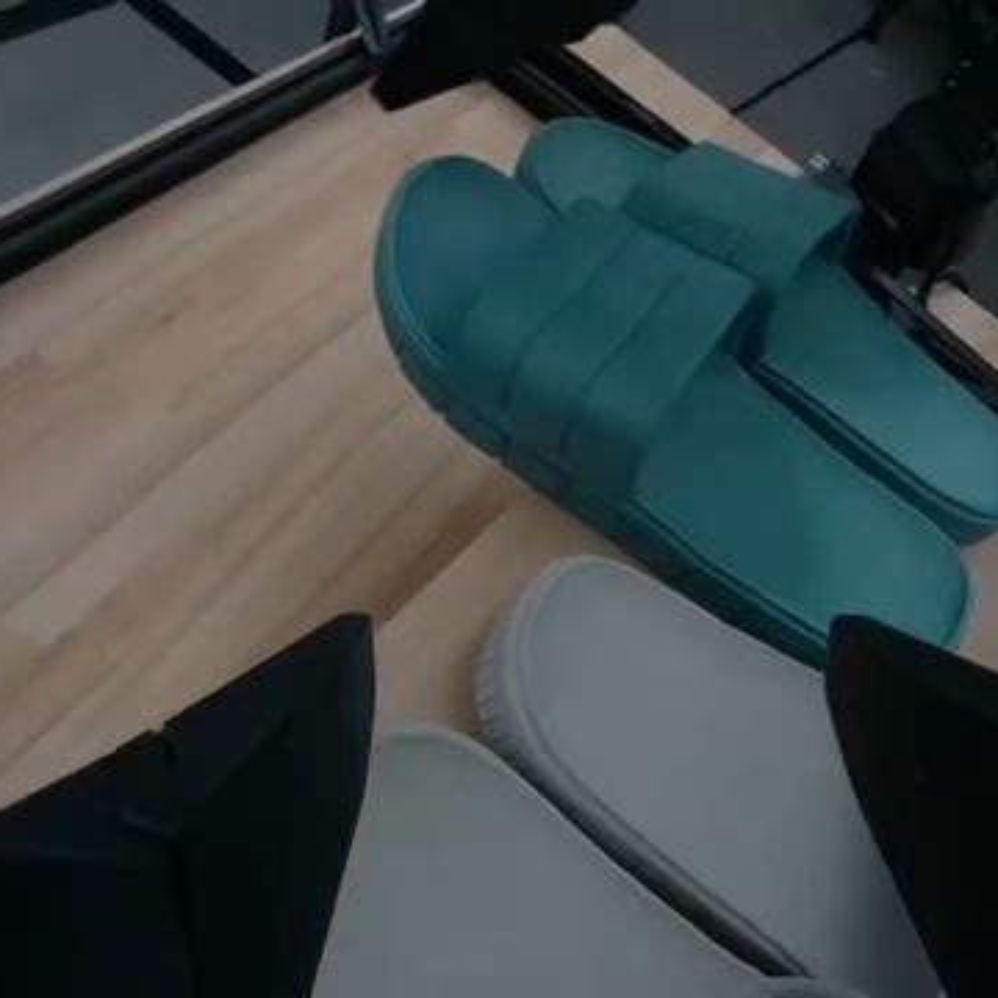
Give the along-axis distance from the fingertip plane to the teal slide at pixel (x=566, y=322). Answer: About 19.8 cm
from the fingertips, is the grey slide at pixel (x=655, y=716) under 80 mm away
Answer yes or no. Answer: No
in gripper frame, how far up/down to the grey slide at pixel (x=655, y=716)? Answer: 9.5 cm down
